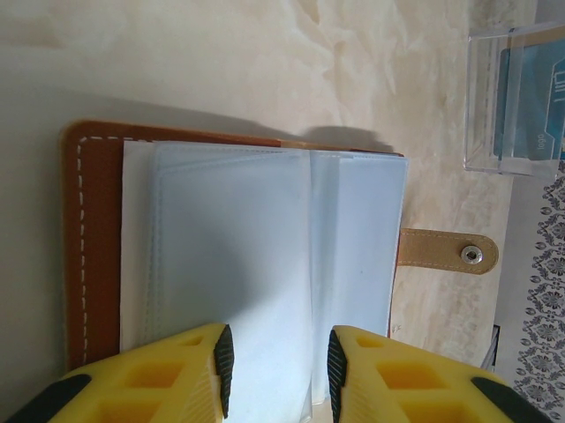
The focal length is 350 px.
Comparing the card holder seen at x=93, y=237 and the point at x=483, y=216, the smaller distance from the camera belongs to the card holder seen at x=93, y=237.
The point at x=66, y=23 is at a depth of 64 mm.
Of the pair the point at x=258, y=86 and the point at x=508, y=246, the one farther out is the point at x=508, y=246.
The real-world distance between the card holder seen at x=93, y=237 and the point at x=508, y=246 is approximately 692 mm.
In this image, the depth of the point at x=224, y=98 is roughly 94 mm.
